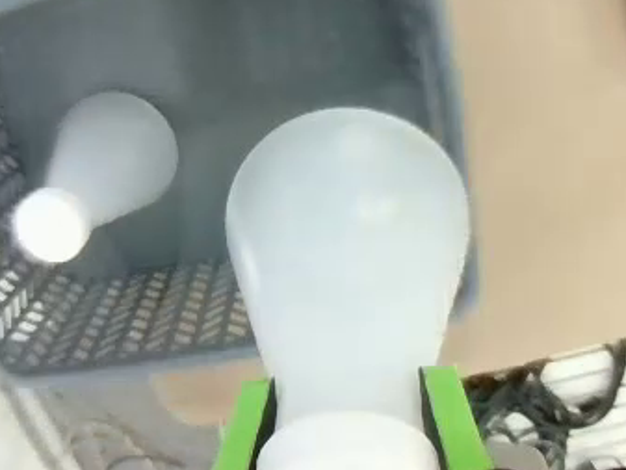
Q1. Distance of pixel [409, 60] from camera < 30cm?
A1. no

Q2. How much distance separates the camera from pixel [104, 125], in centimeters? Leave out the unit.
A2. 39.9

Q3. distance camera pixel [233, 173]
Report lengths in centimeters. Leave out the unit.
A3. 46.0

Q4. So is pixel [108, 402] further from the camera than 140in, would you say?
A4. no

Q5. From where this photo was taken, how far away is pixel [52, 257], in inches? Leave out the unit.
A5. 13.2

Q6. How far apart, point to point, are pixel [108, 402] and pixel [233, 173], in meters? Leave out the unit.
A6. 1.404

